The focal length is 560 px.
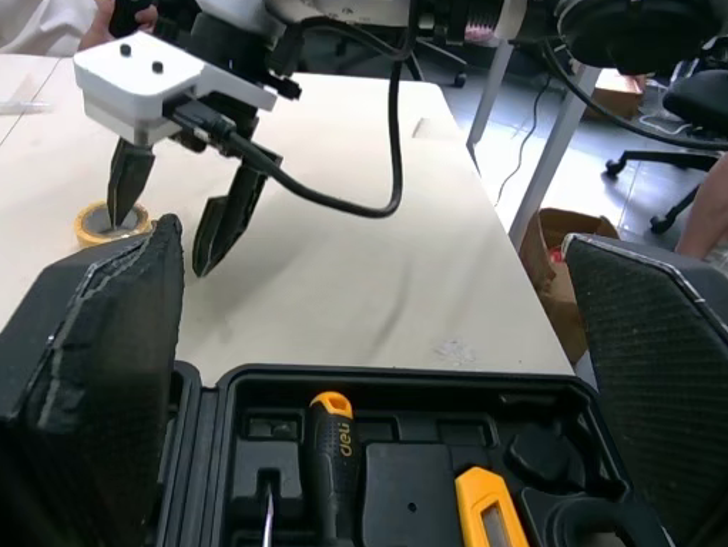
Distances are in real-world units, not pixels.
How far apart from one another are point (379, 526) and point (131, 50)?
24.6 cm

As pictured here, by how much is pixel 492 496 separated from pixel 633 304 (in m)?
0.200

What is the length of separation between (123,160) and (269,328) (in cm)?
12.9

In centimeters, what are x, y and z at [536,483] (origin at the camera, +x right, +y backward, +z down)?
(8.2, -26.6, 10.1)

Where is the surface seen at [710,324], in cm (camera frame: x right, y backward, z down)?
(4.1, -6.7, 0.6)

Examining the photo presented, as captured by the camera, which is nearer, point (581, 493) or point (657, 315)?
point (657, 315)

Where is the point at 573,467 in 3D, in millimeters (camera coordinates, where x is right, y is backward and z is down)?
(102, -273, 95)

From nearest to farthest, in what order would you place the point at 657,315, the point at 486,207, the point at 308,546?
the point at 657,315, the point at 308,546, the point at 486,207

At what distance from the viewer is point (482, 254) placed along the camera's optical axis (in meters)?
0.444

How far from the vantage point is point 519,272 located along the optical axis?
42.9 centimetres

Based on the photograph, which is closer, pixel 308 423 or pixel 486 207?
pixel 308 423

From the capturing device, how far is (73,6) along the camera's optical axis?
817mm

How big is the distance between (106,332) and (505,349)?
0.320 metres

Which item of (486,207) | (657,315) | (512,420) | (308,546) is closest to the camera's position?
(657,315)

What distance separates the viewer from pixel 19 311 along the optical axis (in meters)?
0.062

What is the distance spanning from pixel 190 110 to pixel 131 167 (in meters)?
0.086

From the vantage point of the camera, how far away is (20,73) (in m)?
0.742

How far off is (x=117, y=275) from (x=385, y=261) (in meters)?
0.352

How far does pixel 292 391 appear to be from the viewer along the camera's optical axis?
285 mm

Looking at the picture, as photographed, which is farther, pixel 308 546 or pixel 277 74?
pixel 277 74

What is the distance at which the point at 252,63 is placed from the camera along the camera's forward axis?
0.986 feet

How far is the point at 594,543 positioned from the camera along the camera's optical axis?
24.3 cm

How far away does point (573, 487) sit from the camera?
0.880 ft
